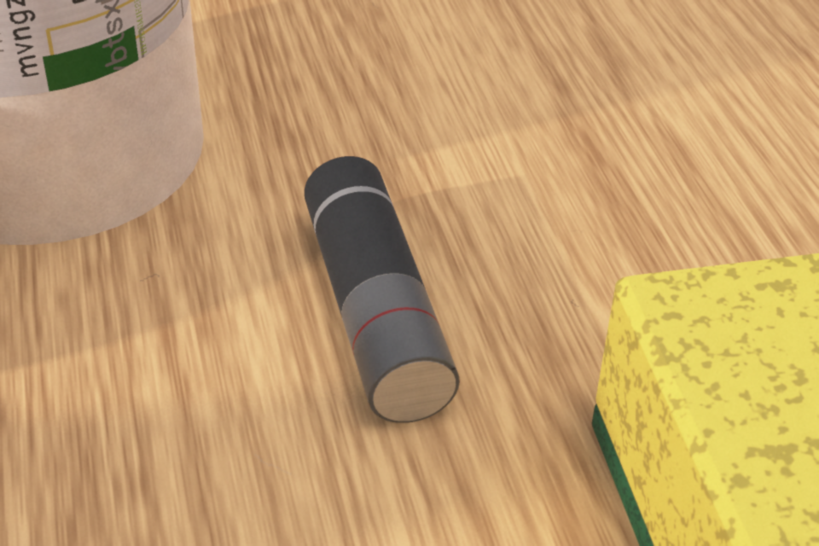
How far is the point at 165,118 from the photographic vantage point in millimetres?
300

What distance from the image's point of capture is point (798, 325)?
22.8 centimetres

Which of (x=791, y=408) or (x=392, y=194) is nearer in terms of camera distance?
(x=791, y=408)

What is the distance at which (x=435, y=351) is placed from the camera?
25.3 cm

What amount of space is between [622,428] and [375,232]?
6.8cm

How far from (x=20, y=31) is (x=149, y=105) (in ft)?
0.123

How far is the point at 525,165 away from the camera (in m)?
0.325

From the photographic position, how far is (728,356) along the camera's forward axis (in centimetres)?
22.2

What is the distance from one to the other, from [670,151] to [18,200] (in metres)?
0.157

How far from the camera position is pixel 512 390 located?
26.9cm

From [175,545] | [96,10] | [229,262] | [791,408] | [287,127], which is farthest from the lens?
[287,127]

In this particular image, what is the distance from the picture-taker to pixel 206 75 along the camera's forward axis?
1.152ft

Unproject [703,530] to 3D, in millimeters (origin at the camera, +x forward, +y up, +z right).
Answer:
(207, -40, 46)

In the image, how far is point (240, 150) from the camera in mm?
327

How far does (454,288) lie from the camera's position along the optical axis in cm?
29.1

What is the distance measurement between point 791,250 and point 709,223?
20 millimetres

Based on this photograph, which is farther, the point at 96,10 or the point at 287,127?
the point at 287,127

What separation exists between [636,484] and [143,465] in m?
0.092

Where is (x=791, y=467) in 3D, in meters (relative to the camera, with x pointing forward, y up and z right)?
(0.204, -0.030, 0.059)

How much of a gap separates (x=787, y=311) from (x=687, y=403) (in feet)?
0.100

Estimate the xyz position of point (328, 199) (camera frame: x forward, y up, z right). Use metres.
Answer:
(0.288, 0.016, -0.018)

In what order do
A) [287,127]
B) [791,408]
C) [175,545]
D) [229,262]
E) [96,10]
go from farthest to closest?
[287,127]
[229,262]
[96,10]
[175,545]
[791,408]
